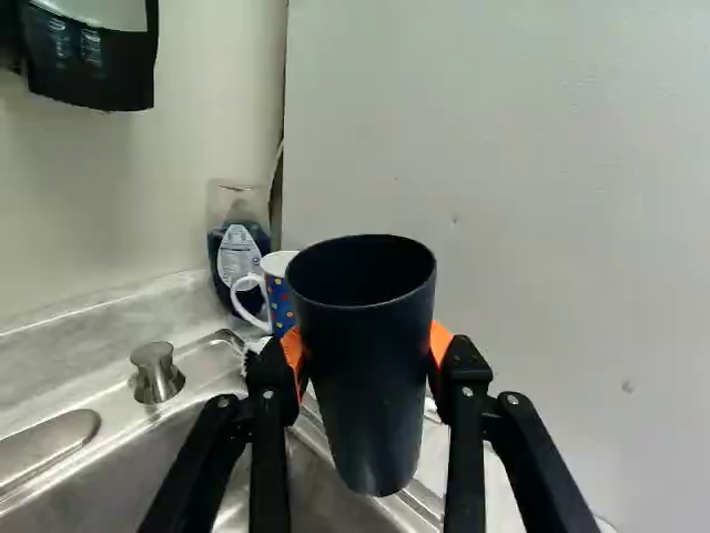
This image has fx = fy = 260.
> Say the depth of the spot at column 214, row 466. Use cm. No need to be exact.
10
> How far away from the viewer does the spot at column 291, row 178 sit (cm)? No need to be exact.
41
> Find the distance between the spot at column 323, row 72 and the camera. Use cm. No need to be exact.
33
> Estimate depth: the spot at column 564, row 67. Use cm. No need to be exact.
21
